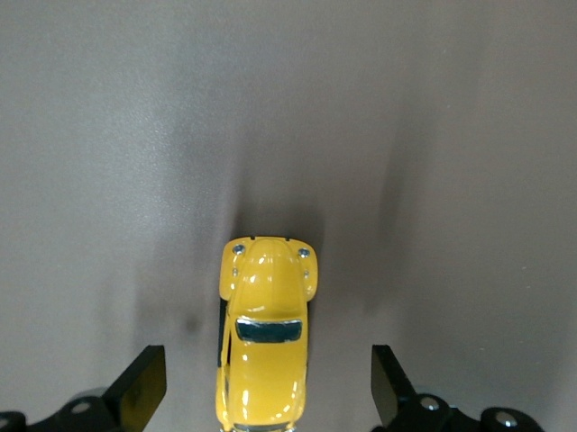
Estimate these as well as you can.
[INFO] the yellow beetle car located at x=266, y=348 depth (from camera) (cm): 15.6
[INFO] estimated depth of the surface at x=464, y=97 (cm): 18.6
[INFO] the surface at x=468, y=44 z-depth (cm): 18.2
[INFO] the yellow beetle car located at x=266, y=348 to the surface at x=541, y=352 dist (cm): 18.3
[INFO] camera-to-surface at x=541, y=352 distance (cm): 21.9
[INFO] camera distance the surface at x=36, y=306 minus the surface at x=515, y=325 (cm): -4.6
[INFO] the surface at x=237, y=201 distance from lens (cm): 17.6
